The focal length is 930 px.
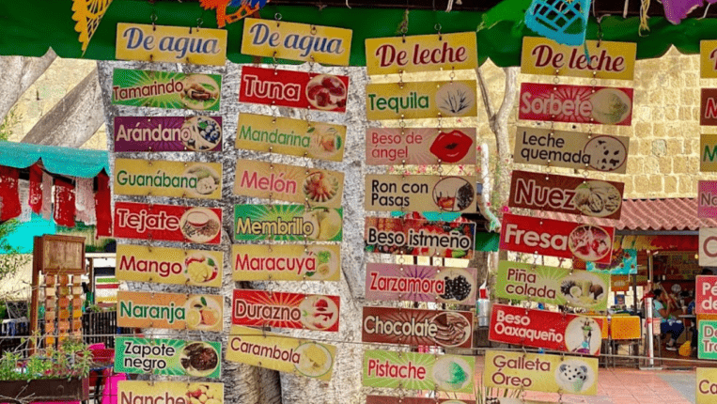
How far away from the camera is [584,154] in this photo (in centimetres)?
340

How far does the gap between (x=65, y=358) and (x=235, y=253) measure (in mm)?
5649

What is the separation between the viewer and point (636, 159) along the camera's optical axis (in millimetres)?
19466

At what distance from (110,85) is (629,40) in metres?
3.34

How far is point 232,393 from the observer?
540cm

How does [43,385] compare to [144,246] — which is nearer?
[144,246]

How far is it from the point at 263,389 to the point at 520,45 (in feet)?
9.32

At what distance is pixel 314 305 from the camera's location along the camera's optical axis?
3619mm

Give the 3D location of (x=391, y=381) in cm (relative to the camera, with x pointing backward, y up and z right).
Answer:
(-360, -70, 13)

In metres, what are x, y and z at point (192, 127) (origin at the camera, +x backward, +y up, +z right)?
(-3.61, 0.29, -0.64)

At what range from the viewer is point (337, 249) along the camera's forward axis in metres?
3.61

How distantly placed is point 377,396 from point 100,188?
24.3 feet

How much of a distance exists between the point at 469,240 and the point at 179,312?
1.18 meters

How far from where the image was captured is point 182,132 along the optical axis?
360cm

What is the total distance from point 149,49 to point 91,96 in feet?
38.2

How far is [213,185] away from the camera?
12.0ft

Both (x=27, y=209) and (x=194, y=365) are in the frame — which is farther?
(x=27, y=209)

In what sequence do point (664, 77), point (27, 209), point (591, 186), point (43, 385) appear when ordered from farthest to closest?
point (664, 77)
point (27, 209)
point (43, 385)
point (591, 186)

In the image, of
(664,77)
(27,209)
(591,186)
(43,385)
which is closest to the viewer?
(591,186)

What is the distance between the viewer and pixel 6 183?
29.8 feet

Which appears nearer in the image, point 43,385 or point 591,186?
point 591,186

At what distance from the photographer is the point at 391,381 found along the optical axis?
360 centimetres

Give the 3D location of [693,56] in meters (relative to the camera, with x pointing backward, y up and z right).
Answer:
(-19.58, 3.10, 7.14)
